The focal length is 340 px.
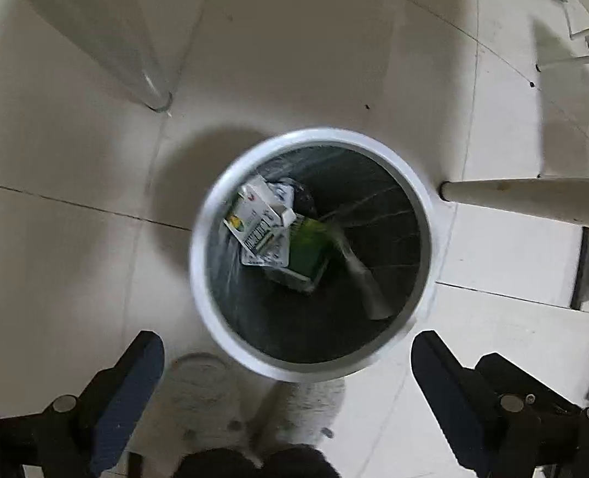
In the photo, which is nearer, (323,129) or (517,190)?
(323,129)

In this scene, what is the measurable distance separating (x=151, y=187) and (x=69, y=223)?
0.529 ft

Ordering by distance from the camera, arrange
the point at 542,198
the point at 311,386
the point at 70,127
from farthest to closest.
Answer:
the point at 311,386
the point at 70,127
the point at 542,198

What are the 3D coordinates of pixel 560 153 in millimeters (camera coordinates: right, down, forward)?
(771, -244, 718)

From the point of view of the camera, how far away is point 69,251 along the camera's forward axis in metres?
0.478

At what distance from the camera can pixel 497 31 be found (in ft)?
2.005

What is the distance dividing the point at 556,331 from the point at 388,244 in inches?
37.27

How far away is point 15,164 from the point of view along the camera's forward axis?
1.405 feet

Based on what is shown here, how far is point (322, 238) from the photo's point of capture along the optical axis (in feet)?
1.477

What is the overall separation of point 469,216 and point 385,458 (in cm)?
63.9

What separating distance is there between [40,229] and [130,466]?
0.482 m

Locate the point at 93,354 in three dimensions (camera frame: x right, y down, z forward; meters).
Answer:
(-0.369, 0.214, 0.511)

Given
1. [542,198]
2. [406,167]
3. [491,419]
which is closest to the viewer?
[491,419]

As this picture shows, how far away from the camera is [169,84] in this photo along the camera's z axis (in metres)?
0.481

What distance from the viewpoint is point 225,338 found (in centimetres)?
30.1

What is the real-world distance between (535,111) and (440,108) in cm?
35.9

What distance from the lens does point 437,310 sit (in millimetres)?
665

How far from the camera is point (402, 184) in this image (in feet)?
1.028

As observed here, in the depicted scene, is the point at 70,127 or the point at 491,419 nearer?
the point at 491,419

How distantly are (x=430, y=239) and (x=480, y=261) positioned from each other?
0.469 meters

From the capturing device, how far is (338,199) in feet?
1.435

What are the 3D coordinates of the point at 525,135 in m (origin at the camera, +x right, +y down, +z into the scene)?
(0.582, -0.260, 0.668)

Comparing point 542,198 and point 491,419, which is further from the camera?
point 542,198
